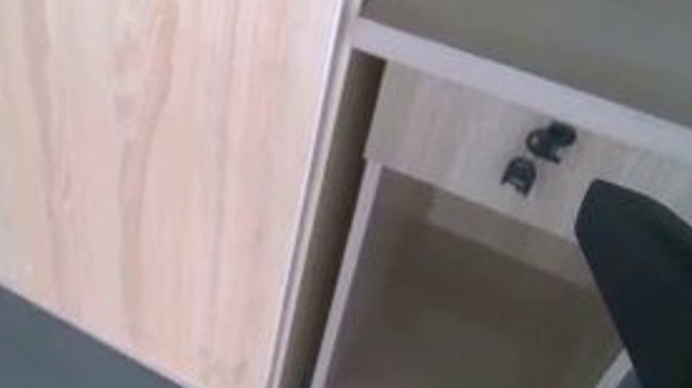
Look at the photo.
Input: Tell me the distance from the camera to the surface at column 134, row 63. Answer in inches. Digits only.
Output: 29.6
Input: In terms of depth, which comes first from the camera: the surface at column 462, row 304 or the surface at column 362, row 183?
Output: surface at column 362, row 183
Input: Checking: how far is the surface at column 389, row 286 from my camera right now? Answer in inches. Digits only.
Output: 45.0
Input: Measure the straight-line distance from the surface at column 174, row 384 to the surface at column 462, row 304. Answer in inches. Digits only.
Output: 15.9
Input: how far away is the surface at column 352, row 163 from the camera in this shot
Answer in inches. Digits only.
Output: 31.4
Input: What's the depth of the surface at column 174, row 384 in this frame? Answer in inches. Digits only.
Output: 43.4
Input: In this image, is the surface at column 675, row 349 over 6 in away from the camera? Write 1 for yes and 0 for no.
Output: 0
